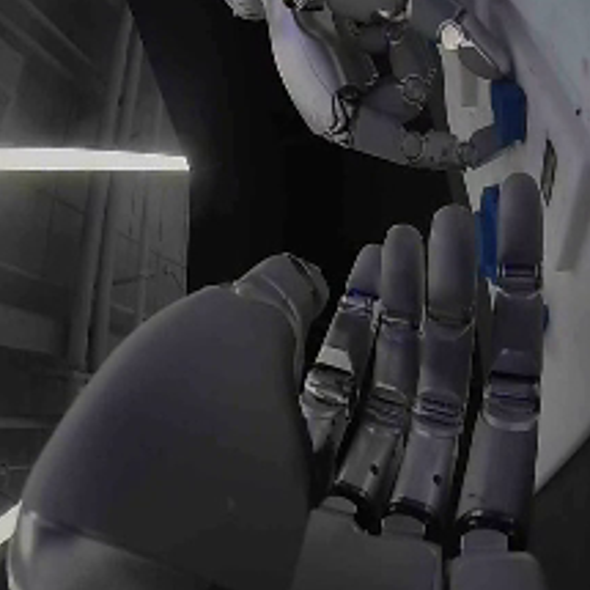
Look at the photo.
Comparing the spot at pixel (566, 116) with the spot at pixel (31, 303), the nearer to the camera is the spot at pixel (566, 116).
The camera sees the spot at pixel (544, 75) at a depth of 140 mm.
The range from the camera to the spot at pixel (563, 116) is 134 mm.
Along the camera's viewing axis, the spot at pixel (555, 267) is 159 mm out.
